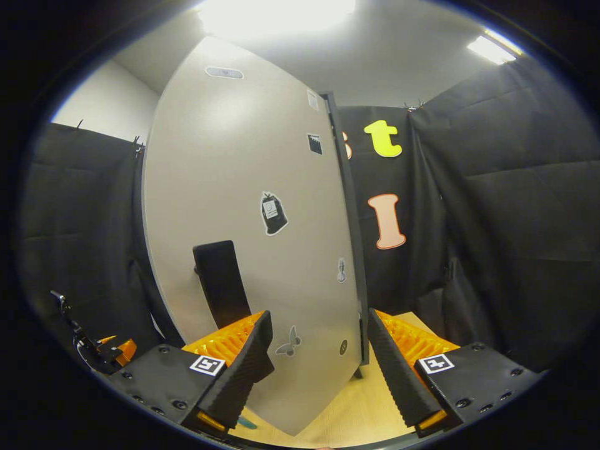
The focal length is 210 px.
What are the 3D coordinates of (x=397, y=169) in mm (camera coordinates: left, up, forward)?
(-495, 329, 909)

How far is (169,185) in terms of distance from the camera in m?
0.131

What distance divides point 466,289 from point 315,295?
2.854ft

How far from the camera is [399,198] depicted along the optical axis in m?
0.903

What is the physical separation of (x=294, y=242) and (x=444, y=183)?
89.5 cm

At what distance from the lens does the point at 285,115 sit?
0.864 feet

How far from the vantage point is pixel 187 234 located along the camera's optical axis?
0.142 meters

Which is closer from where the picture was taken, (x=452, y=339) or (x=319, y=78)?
(x=452, y=339)

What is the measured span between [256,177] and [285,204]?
0.055 metres

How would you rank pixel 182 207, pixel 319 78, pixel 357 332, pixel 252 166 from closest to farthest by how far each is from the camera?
pixel 182 207, pixel 252 166, pixel 357 332, pixel 319 78

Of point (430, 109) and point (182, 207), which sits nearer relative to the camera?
point (182, 207)

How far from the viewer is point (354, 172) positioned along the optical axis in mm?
923

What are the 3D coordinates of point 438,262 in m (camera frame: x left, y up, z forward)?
(-0.688, -0.210, 0.810)

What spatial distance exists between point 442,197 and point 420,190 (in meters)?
0.126

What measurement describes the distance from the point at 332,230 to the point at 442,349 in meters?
0.279

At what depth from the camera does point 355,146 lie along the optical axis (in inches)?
36.68

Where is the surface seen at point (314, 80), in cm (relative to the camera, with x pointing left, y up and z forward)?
(-6.5, 107.8, 98.8)

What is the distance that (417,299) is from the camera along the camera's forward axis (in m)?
0.856

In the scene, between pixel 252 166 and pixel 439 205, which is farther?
pixel 439 205

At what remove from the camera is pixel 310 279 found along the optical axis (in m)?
0.272

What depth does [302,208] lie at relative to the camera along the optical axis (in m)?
0.274

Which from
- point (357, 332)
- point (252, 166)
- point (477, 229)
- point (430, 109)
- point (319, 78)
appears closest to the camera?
point (252, 166)

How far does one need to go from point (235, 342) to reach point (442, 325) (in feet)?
3.608
